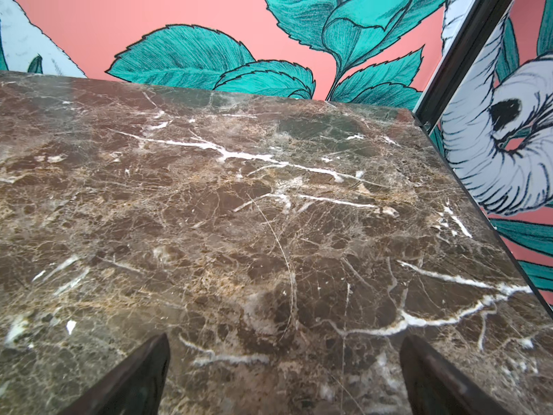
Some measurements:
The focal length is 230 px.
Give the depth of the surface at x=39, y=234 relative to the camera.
0.19 metres.
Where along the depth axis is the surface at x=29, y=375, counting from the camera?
0.13 metres.
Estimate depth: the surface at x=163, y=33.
0.35 metres.
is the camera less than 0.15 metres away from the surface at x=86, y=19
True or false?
False.
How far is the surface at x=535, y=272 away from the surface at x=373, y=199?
0.20 metres.
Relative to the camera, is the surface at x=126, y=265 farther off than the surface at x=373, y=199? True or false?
False.
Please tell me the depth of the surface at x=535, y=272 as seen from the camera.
0.25 metres.
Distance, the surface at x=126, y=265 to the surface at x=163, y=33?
0.33 metres.
